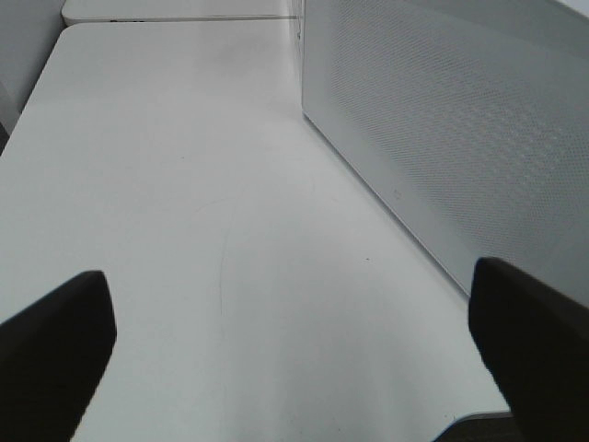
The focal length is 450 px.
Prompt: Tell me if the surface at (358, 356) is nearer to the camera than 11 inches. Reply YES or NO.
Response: NO.

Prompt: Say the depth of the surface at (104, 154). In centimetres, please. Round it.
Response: About 50 centimetres.

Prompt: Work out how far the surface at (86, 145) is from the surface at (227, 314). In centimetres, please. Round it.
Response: About 27 centimetres.

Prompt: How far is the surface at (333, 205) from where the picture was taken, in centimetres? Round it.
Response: About 46 centimetres.

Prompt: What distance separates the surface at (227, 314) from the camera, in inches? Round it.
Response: About 15 inches.

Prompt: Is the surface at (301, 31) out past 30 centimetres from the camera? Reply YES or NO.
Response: YES.

